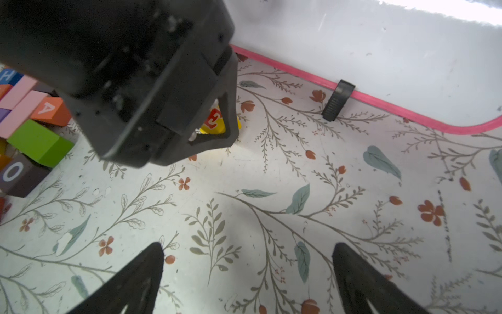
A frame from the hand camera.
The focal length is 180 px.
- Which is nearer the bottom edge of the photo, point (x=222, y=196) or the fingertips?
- the fingertips
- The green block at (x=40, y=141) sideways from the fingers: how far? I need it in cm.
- left 21.5 cm
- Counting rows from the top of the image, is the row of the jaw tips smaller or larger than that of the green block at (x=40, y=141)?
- larger
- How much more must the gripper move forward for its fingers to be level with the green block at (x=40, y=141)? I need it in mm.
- 102 mm
